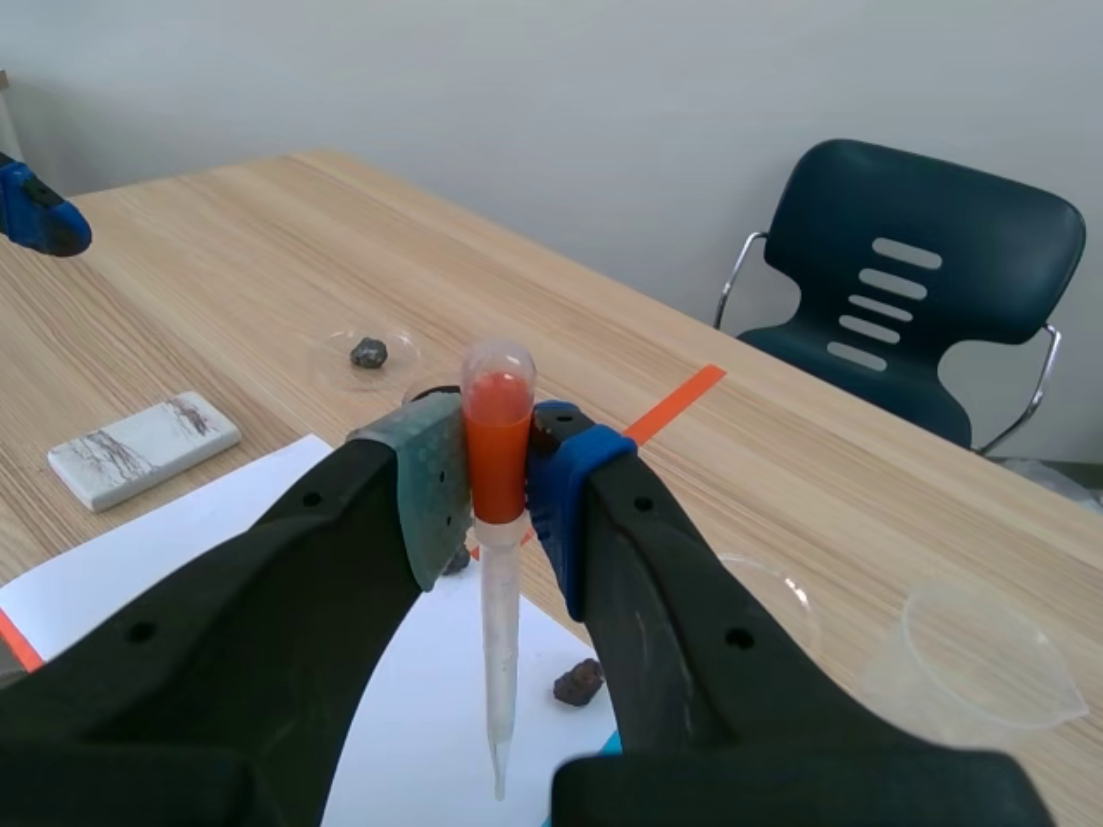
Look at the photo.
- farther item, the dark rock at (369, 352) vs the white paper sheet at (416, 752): the dark rock
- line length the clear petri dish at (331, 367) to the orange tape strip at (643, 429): 26.4 centimeters
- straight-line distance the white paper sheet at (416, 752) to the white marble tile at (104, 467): 27.8 centimeters
